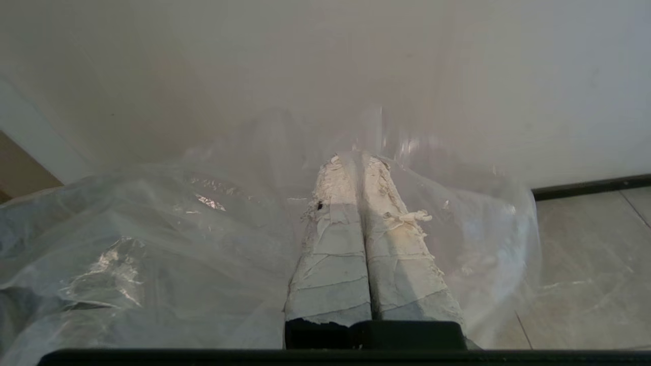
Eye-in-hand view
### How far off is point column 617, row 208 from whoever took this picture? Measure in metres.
0.863 metres

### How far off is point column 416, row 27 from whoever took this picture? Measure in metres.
0.479 metres

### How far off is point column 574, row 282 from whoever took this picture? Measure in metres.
0.748 metres

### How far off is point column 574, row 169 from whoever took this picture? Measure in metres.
0.817 metres

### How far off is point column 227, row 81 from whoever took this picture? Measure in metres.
0.518 metres

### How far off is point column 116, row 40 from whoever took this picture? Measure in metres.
0.450 metres

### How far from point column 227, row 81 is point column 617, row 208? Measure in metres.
1.022 metres

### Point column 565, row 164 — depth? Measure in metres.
0.796 metres

